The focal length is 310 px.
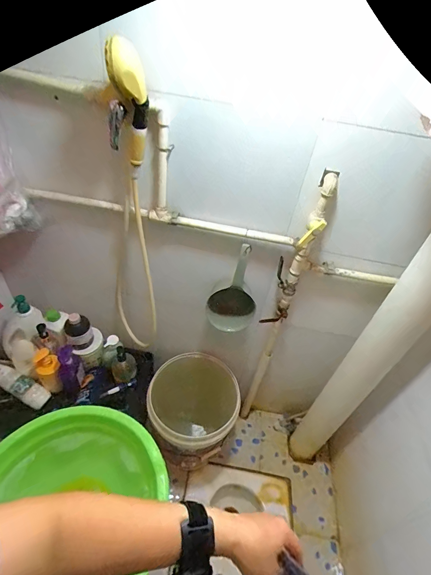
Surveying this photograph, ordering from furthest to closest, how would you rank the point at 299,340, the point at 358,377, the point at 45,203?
the point at 299,340 → the point at 358,377 → the point at 45,203

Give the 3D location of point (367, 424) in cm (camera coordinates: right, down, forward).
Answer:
(51.8, 46.6, 105.4)

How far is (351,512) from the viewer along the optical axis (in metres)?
1.09

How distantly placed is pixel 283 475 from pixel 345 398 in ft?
1.64

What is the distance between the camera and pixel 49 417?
72.6cm

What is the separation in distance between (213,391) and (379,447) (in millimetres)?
605

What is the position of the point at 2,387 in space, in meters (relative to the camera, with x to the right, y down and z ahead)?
(-0.710, 0.332, 1.030)

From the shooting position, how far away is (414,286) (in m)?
0.70

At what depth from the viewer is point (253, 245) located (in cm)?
77.1

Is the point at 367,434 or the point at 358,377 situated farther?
the point at 367,434

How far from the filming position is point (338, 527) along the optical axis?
1.11 meters

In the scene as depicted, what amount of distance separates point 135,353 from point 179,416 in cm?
35.0

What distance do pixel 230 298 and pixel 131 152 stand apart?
437 mm

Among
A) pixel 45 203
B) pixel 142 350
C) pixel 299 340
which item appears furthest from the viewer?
pixel 142 350

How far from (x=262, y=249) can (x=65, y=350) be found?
74.1 cm

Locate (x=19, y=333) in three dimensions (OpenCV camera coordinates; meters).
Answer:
(-0.676, 0.160, 1.065)

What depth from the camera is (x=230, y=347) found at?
1.17 meters

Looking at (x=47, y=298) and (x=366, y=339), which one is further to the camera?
(x=47, y=298)

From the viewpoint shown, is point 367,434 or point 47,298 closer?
point 367,434

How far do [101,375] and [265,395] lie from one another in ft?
2.11

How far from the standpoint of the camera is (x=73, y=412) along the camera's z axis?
74.4 centimetres

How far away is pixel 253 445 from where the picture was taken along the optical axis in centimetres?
132.5

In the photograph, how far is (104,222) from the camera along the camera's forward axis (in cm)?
88.3
